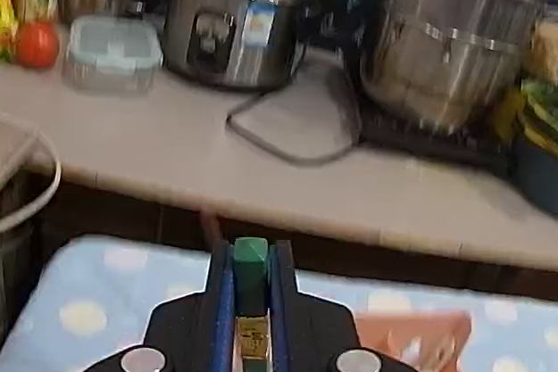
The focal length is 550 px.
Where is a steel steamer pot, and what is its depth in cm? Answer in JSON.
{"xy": [455, 32], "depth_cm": 78.4}
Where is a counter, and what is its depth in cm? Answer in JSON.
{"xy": [339, 177], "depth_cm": 77.2}
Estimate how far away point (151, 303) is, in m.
0.537
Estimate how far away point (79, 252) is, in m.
0.584
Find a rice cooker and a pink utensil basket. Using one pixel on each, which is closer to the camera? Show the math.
Rice cooker: at (237, 20), depth: about 88.0 cm
Pink utensil basket: at (416, 341), depth: about 39.3 cm
Depths: 39.3 < 88.0
Closer to the camera: pink utensil basket
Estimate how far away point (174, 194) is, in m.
0.662
